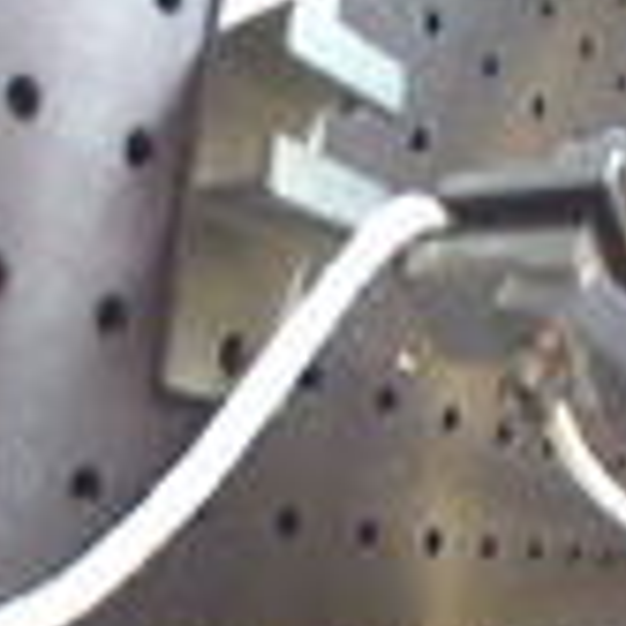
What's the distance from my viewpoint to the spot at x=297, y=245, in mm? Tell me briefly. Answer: In this image, the depth of the spot at x=297, y=245 is roughly 158 mm.
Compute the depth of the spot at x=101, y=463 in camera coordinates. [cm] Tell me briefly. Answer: In this image, the depth of the spot at x=101, y=463 is roughly 13.9 cm.
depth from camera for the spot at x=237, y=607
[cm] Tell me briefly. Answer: The range from the camera to the spot at x=237, y=607 is 15.9 cm.
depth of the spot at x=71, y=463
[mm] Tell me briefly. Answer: The camera is separated from the spot at x=71, y=463 by 135 mm.
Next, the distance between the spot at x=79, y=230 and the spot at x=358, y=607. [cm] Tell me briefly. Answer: As the crow flies, the spot at x=79, y=230 to the spot at x=358, y=607 is 9.4 cm.
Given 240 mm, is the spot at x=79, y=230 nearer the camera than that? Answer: yep
